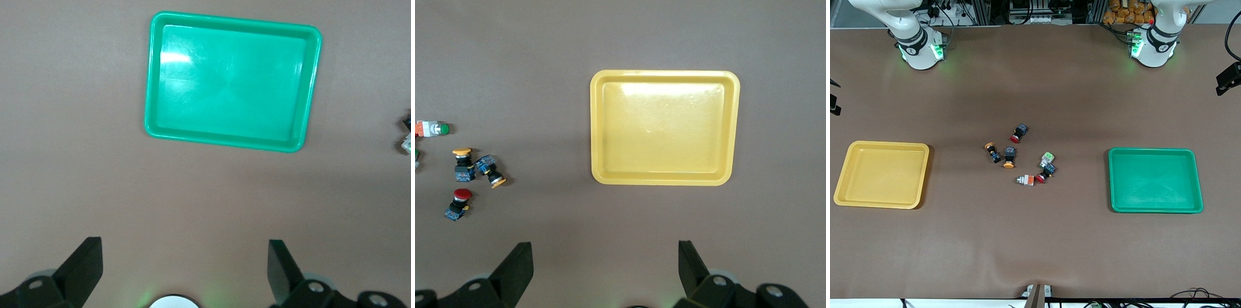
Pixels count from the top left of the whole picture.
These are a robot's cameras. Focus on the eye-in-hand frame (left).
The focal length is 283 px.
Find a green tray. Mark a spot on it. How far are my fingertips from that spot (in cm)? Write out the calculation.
Where the fingertips would meet: at (185, 256), depth ≈ 16.4 cm
Green tray: at (234, 82), depth ≈ 59.1 cm
Ahead = object depth - fingertip depth = 59.1 - 16.4 = 42.7 cm
Right of the fingertips ≈ 7.5 cm
Down from the fingertips ≈ -20.4 cm
Distance = √(ahead² + right² + down²) = √(42.7² + 7.5² + (-20.4)²) = 47.9 cm
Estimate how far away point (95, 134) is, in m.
0.628
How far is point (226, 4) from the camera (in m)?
0.561
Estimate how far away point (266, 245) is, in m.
0.668
